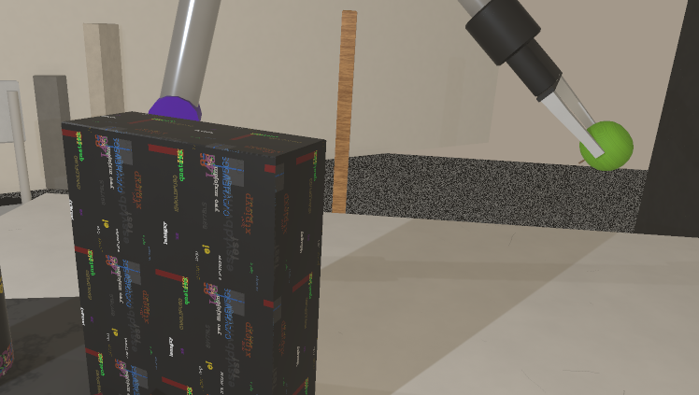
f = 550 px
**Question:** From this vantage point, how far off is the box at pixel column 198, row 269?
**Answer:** 33.8 centimetres

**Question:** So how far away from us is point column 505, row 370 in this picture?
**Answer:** 49.6 centimetres

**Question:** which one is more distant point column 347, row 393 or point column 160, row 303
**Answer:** Point column 347, row 393

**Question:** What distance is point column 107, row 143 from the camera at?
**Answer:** 34.3 centimetres

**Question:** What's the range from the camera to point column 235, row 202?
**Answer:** 31.4 centimetres

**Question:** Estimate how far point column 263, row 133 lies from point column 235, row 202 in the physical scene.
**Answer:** 6.3 centimetres

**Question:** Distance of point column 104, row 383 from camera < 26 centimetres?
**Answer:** No

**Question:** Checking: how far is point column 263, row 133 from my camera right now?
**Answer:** 35.7 centimetres

